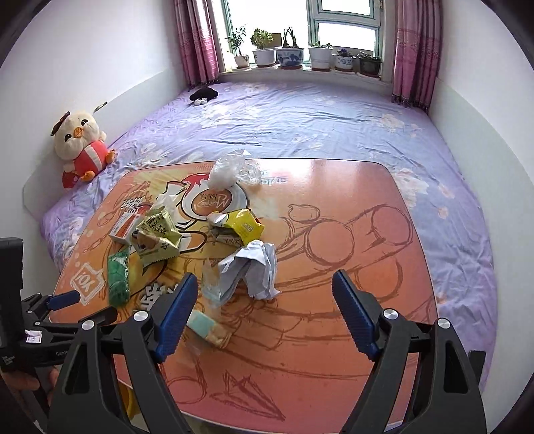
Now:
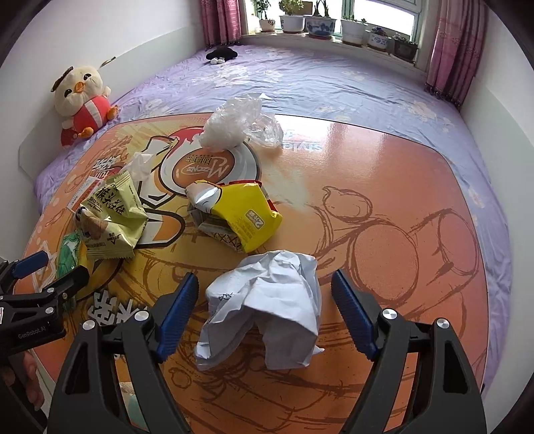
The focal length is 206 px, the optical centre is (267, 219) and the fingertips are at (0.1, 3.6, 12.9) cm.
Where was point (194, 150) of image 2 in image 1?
[203, 191]
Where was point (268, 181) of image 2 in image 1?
[254, 206]
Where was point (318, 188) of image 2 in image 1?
[285, 206]
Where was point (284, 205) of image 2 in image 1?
[264, 219]
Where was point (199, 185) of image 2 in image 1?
[214, 214]
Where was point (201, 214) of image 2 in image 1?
[217, 229]
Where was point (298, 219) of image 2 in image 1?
[273, 225]
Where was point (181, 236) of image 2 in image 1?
[205, 243]
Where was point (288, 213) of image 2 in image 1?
[267, 223]
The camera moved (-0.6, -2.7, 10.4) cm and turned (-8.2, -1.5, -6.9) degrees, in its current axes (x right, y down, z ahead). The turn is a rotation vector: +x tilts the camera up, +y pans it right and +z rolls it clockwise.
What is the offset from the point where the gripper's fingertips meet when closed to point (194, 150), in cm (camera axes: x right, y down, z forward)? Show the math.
In image 1: (203, 191)
Lens distortion: too large to triangulate
Depth ≈ 20.1 cm
Right of the camera ≈ -7.8 cm
Down from the camera ≈ -7.4 cm
Offset = (right, down, depth) - fingertips = (-7.8, -7.4, 20.1) - (0.1, 3.6, 12.9) = (-7.9, -11.0, 7.2) cm
If I closed now, would that point be between the fingertips? no
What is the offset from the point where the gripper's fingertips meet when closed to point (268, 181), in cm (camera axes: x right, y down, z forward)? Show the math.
In image 1: (254, 206)
Lens distortion: small
With the camera's turn undone = (254, 206) rotated by (8.2, 1.5, 6.9) degrees = (263, 175)
Parallax in y = 175 - 181 = -6 px, too small to triangulate
Depth ≈ 16.8 cm
Right of the camera = (x - centre x) × depth / focal length = (268 - 267) × 16.8 / 206 = 0.1 cm
Down from the camera = (y - centre y) × depth / focal length = (181 - 219) × 16.8 / 206 = -3.1 cm
Offset = (right, down, depth) - fingertips = (0.1, -3.1, 16.8) - (0.1, 3.6, 12.9) = (0.0, -6.7, 3.9) cm
If I closed now, would that point be between the fingertips? no
